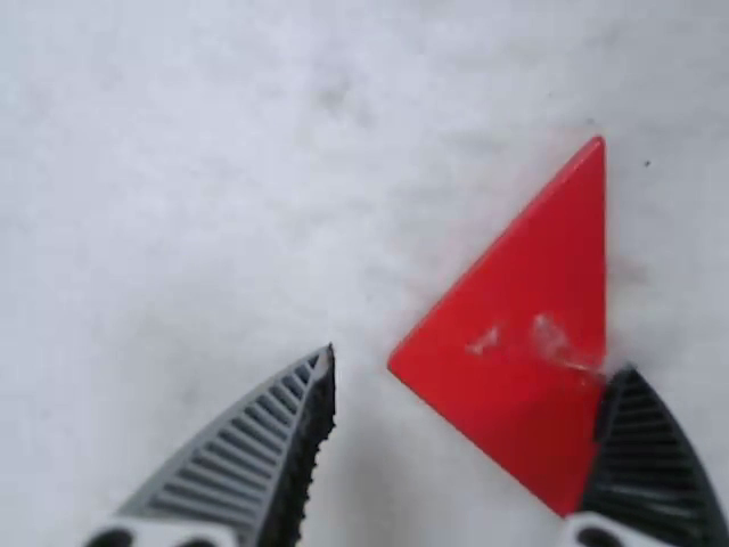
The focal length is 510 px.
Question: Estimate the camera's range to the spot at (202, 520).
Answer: 0.079 m

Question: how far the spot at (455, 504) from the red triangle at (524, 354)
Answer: 0.046 m

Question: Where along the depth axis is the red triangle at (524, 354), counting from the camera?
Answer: 0.115 m

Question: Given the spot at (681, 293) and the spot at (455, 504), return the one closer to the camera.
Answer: the spot at (681, 293)

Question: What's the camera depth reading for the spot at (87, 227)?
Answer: 0.134 m

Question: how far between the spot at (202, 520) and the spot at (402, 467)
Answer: 0.066 m

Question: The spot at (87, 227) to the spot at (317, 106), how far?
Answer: 0.069 m

